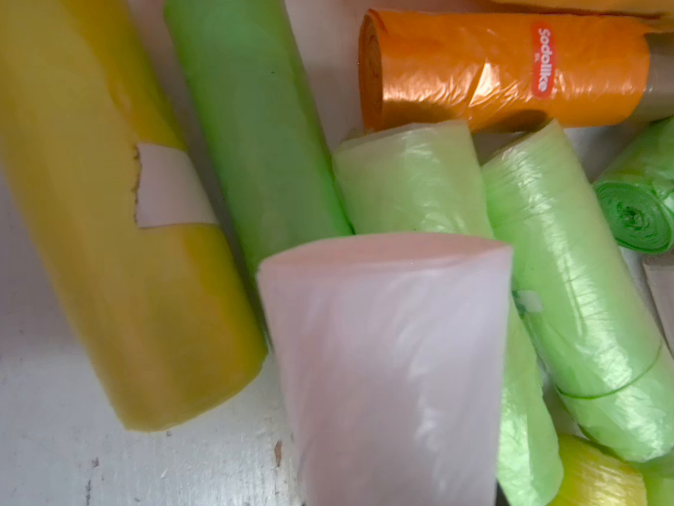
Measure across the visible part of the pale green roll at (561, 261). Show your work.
Actual size: about 13.6 cm
Edge pixels: (507, 147), (655, 457)
Size in the image = sqrt((655 - 507)^2 + (457 - 147)^2) = 344 px
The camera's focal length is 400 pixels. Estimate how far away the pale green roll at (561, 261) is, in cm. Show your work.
Depth = focal length * actual size / size in the image = 400 * 13.6 / 344 = 15.8 cm
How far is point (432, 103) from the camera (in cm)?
15.0
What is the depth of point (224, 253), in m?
0.135
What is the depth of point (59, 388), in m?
0.147
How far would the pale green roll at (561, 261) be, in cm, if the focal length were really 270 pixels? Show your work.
Depth = focal length * actual size / size in the image = 270 * 13.6 / 344 = 10.7 cm
